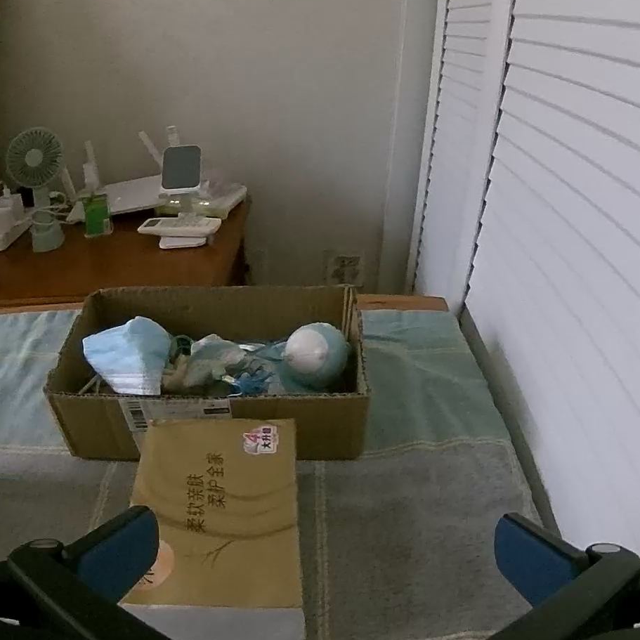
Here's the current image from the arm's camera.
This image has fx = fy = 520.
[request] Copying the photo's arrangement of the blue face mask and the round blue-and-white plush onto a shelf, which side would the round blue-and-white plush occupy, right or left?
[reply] right
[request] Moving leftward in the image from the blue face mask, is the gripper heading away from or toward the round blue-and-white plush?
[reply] away from
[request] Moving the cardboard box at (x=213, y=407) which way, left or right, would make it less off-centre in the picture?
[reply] right
